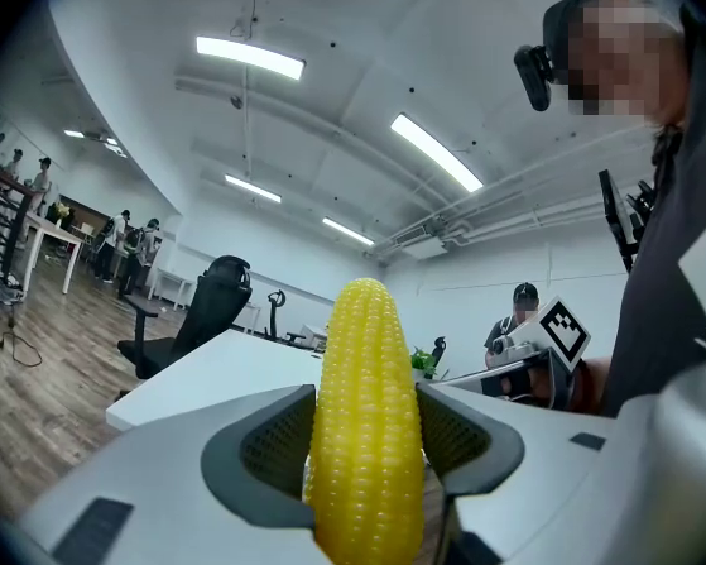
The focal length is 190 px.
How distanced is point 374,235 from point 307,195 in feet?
5.887

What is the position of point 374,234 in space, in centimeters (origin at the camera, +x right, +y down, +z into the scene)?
(51.3, -116.6, 453.8)

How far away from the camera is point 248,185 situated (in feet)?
10.802

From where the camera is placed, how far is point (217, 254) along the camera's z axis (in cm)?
421.7

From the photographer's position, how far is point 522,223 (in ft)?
6.216

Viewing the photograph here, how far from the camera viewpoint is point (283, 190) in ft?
12.883

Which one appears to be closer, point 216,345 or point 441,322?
point 216,345

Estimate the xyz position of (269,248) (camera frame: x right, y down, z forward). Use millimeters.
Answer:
(-2147, -885, 4727)

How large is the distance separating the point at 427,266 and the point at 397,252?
1.205 metres

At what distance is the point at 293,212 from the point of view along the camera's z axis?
4655mm

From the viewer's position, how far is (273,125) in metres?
2.594

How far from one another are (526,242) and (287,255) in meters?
5.033

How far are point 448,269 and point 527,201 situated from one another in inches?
71.43

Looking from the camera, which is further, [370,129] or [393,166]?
[393,166]

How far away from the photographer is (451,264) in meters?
3.420

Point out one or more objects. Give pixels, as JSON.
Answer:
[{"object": "corn cob", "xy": [364, 439]}]

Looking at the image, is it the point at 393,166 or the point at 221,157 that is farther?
the point at 221,157

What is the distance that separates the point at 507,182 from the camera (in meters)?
2.168
